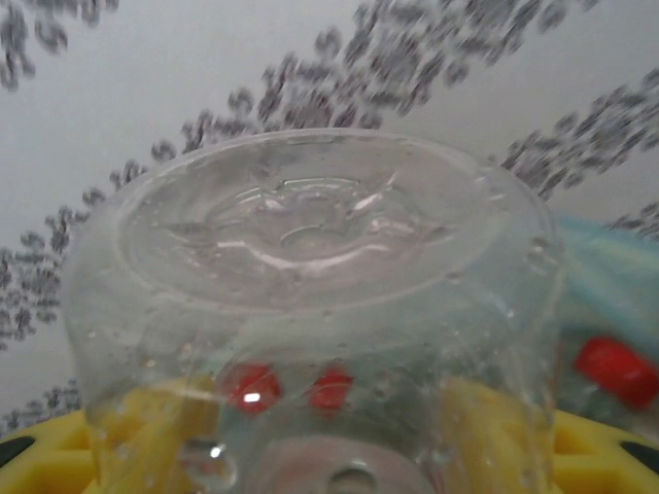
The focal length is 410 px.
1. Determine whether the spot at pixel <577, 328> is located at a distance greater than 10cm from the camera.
yes
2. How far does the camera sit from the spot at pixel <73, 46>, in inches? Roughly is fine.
8in
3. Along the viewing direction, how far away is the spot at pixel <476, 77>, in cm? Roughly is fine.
25cm
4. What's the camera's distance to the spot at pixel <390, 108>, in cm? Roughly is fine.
26cm
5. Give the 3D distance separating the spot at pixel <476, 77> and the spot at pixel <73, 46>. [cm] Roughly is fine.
23cm
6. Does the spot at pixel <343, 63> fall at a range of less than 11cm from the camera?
no
